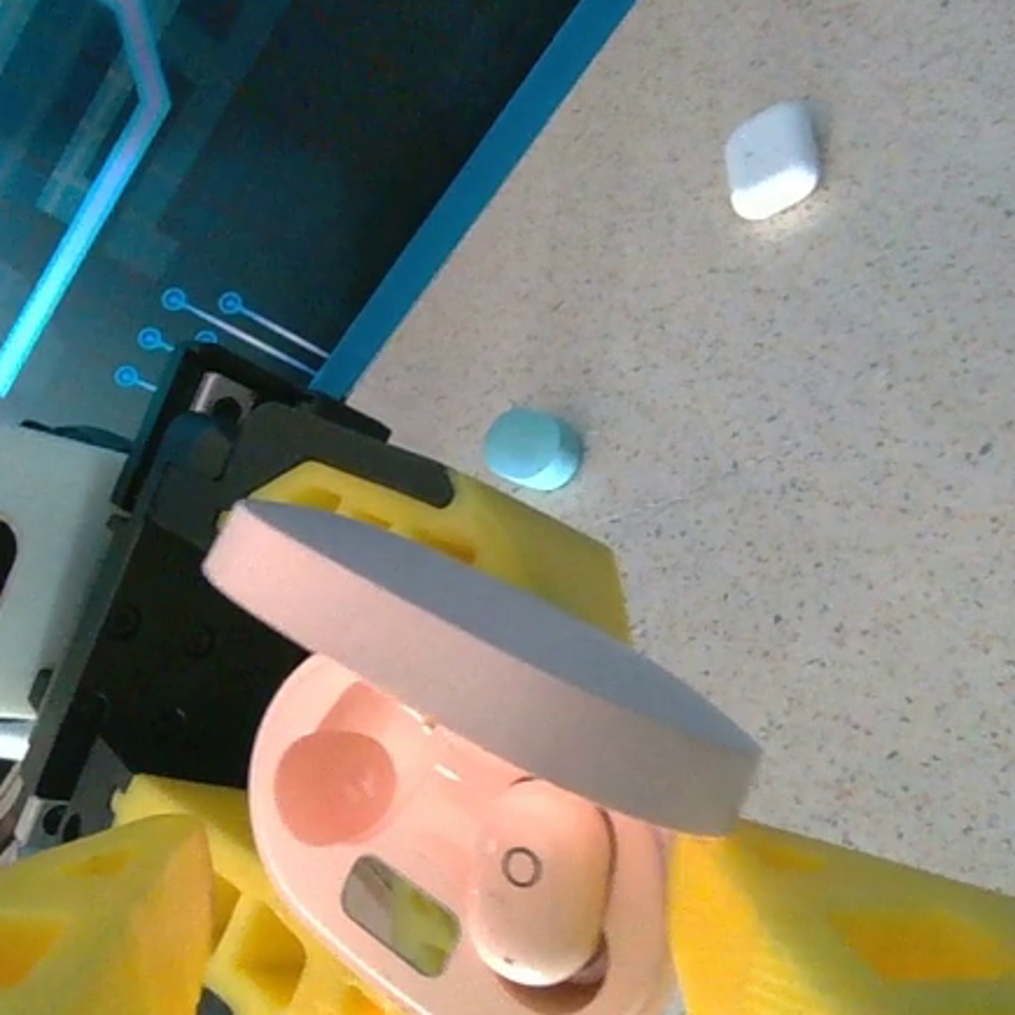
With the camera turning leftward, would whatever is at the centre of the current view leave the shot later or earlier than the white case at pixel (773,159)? Later
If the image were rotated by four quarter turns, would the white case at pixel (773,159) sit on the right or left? Right
